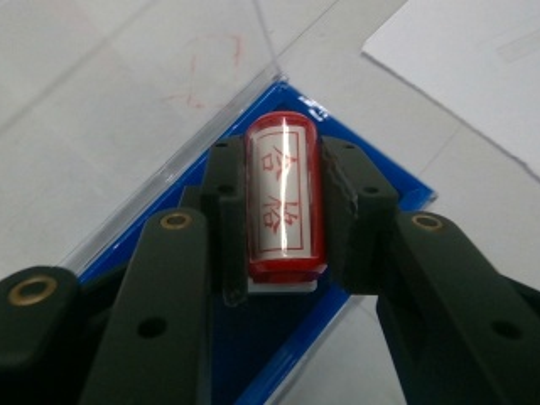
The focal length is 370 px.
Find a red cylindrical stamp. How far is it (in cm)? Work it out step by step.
Location: (287, 255)
Edges: (279, 112), (288, 282)
Apparent size = sqrt((288 - 279)^2 + (282 - 112)^2) = 170 px
Physical size: about 5.0 cm
Distance from the camera = focal length * physical size / apparent size = 370 * 5.0 / 170 = 10.9 cm
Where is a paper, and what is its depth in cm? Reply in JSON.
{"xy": [508, 59], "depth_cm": 18.1}
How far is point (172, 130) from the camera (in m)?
0.177
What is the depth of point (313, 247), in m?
0.101
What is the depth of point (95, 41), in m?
0.194
